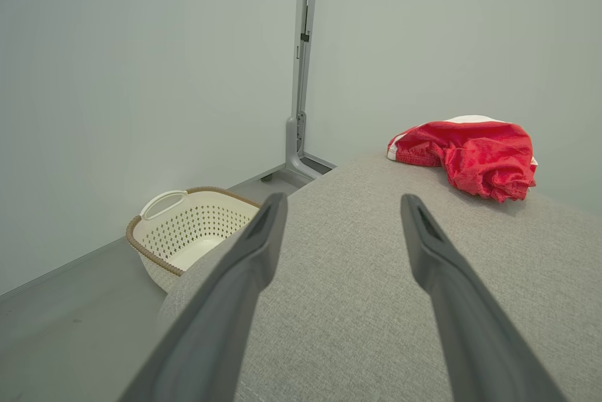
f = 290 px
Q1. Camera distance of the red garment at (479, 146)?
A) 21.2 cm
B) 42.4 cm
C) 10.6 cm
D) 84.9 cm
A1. B

